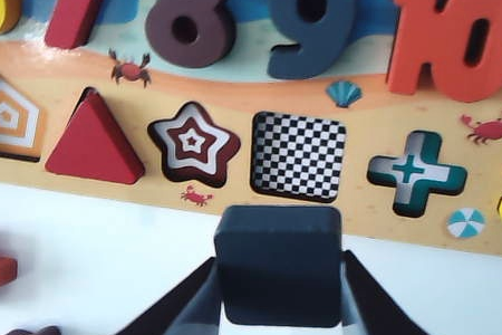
### Quick one: depth of the cube seen at (x=278, y=264), in millimeters? Tell me briefly.
116 millimeters from the camera.

### What's the actual width across the cube seen at (x=278, y=264), in millimeters? Tell me briefly.
roughly 29 millimeters

